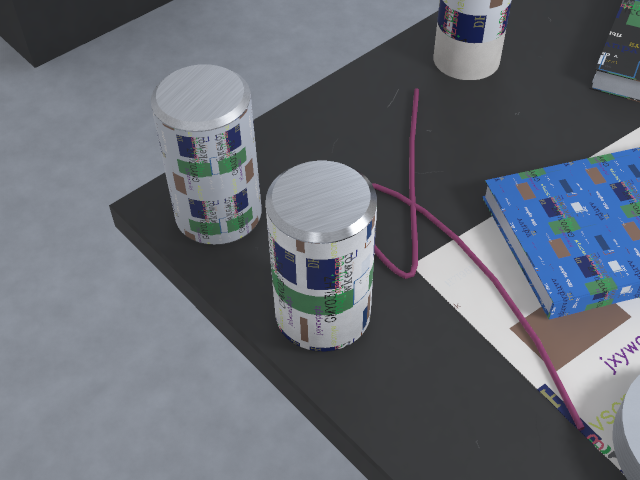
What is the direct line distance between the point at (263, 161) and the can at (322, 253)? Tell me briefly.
Estimated: 220 mm.

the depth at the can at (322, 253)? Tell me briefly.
Maybe 492 mm.

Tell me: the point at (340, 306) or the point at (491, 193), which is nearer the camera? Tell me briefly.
The point at (340, 306) is closer.

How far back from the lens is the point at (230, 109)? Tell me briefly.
It's about 552 mm away.

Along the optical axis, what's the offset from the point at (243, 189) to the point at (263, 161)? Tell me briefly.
My estimate is 92 mm.

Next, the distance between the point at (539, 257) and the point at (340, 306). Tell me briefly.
approx 159 mm

